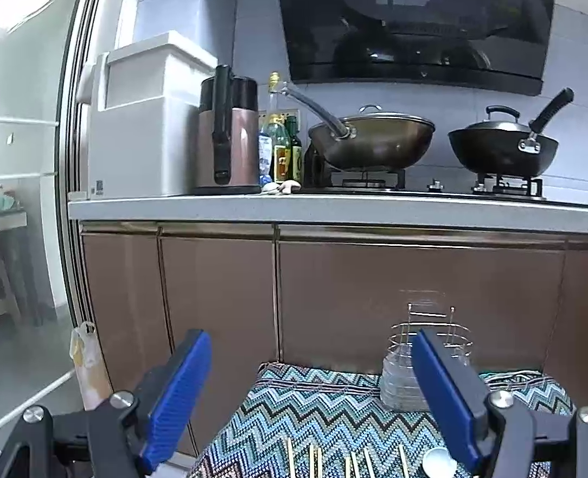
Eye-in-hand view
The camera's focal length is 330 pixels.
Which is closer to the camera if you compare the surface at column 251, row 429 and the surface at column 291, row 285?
The surface at column 251, row 429
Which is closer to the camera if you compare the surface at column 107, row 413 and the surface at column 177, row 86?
The surface at column 107, row 413
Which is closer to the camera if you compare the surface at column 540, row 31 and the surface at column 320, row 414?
The surface at column 320, row 414
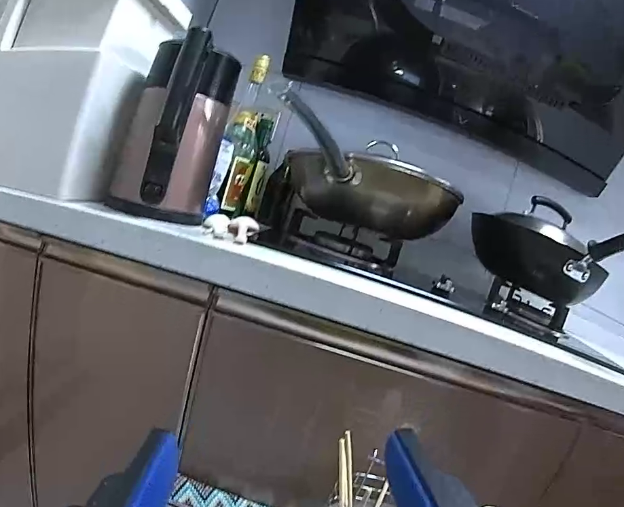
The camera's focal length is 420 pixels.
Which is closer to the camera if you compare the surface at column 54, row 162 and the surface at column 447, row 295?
The surface at column 54, row 162
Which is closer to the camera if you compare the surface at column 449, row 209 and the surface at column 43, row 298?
The surface at column 43, row 298
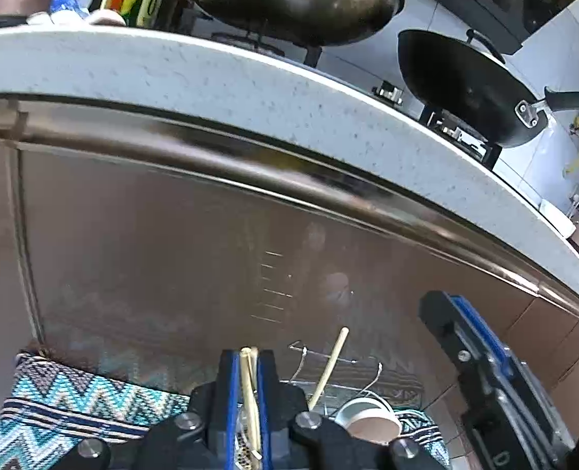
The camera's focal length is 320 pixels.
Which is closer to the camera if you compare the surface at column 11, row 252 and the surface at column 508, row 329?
The surface at column 11, row 252
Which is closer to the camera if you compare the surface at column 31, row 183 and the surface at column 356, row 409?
The surface at column 31, row 183
